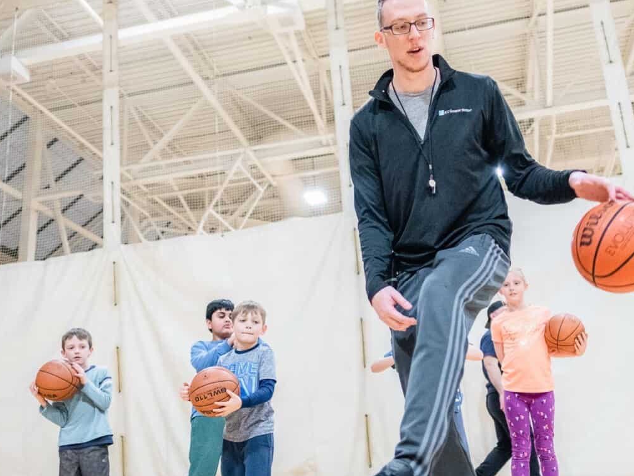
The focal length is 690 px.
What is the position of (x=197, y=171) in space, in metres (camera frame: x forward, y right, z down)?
(6.87, -1.16, -0.64)

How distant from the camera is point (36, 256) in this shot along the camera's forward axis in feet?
20.4

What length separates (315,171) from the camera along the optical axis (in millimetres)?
5776

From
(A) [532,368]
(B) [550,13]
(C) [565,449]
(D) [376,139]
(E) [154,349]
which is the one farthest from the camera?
(B) [550,13]

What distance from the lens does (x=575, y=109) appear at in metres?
7.28

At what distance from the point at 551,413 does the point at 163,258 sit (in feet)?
11.1

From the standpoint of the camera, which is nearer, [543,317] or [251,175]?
[543,317]

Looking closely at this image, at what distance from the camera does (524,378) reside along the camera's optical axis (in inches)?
148

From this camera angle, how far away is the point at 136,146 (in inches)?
260

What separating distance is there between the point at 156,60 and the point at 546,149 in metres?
4.38

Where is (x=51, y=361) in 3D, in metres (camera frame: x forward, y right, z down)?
(3.75, -1.41, 0.66)

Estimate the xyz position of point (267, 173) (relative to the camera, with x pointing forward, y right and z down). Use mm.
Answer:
(5944, -419, -551)

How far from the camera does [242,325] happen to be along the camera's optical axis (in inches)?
137

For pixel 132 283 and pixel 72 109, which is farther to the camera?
pixel 72 109

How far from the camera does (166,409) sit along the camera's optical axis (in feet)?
17.7

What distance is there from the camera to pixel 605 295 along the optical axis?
487 centimetres

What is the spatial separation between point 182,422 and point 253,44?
385cm

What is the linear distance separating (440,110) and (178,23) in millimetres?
5565

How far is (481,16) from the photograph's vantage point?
23.7 feet

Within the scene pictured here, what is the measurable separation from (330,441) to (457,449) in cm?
350

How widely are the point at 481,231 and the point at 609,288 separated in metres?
0.41

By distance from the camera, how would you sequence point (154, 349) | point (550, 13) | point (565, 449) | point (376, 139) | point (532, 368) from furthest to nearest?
point (550, 13) → point (154, 349) → point (565, 449) → point (532, 368) → point (376, 139)

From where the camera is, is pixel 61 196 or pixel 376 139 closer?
pixel 376 139
